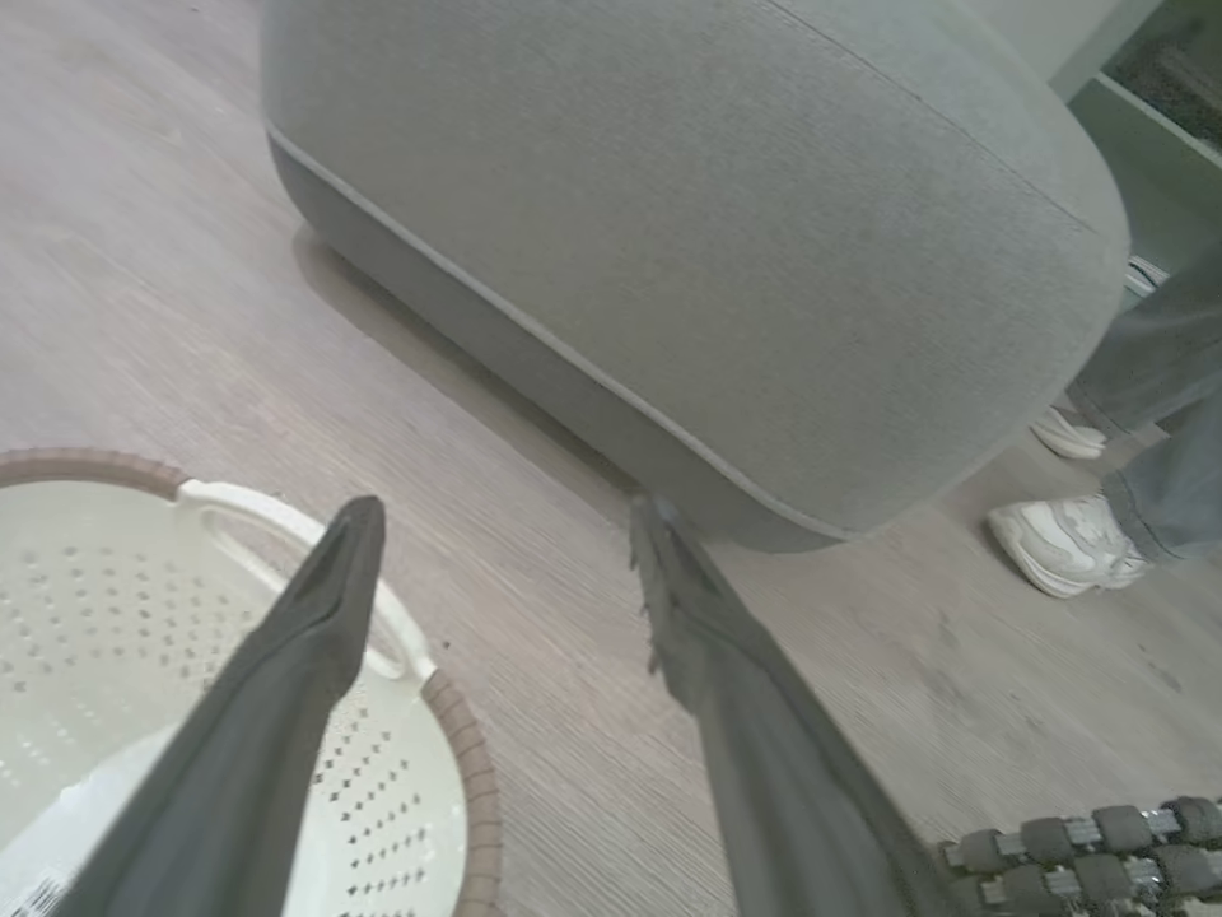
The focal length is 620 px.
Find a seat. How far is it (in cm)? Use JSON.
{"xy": [707, 256], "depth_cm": 35.9}
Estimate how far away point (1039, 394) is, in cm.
33.5
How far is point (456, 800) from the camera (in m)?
0.207
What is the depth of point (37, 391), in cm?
39.6
